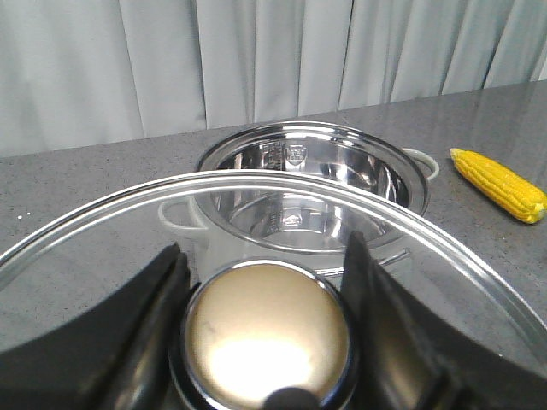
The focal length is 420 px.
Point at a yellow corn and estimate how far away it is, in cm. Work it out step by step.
Position in the image: (521, 198)
Edges: (488, 196), (507, 167)
Span in pixels = sqrt((507 - 488)**2 + (196 - 167)**2) = 35 px
Physical span ~ 5.1 cm
Depth = focal length * physical span / span in pixels = 420 * 5.1 / 35 = 61.2 cm
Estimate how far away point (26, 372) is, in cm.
6.3
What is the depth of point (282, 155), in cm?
51.3
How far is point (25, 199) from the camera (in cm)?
60.6
